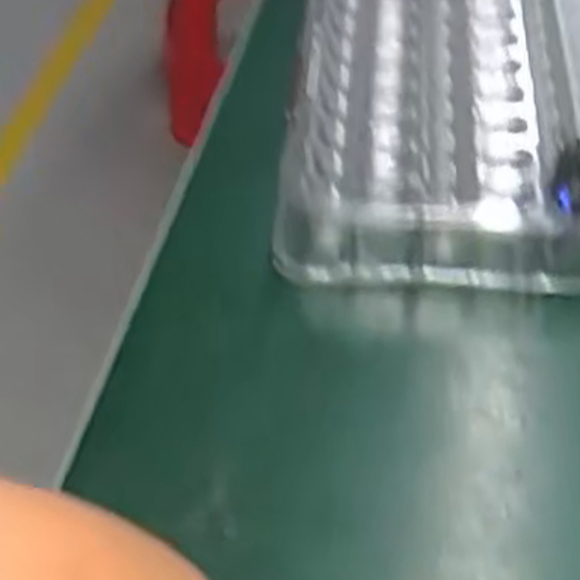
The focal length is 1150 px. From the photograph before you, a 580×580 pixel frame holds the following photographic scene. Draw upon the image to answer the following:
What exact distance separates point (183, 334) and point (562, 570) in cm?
16.7

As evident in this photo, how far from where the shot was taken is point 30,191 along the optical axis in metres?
2.249

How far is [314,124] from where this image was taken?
1.661 feet

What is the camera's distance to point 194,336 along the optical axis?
1.454ft

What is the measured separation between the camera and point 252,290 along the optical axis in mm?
465

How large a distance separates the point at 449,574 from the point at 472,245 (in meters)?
0.146

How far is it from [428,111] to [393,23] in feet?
0.280

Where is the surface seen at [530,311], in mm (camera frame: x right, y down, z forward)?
(99, 9, 464)

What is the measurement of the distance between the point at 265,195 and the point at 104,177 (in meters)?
1.769

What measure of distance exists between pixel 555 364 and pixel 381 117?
13.6cm

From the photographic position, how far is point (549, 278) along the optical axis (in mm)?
460

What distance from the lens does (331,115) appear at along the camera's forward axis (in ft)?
1.699

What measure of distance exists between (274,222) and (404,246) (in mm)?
56

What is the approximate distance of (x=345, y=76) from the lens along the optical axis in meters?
0.561

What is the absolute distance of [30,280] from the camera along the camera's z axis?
2249mm

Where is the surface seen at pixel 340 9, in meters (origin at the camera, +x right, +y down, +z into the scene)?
(0.027, -0.147, 0.603)

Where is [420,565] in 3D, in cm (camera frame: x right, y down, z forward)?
(4.3, 9.0, 37.1)

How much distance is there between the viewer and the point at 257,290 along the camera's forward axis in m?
0.466
